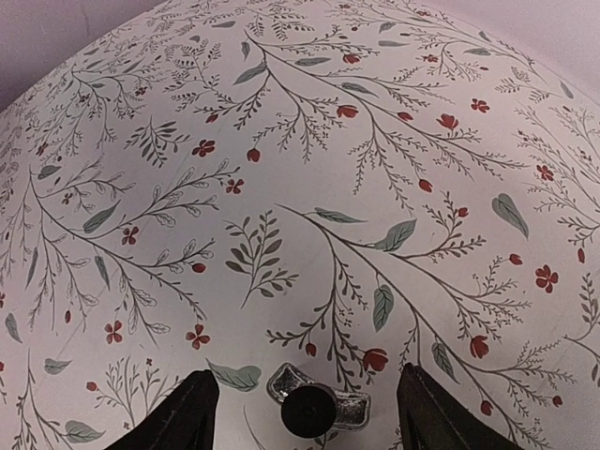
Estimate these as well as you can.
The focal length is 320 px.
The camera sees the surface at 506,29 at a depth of 0.268 meters.
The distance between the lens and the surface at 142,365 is 0.143 meters.
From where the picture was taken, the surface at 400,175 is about 0.185 meters away.
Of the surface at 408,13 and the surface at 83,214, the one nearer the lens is the surface at 83,214.
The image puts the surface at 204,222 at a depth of 0.183 meters.
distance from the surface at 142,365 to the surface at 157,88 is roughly 0.242 meters
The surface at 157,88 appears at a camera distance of 0.264 meters.
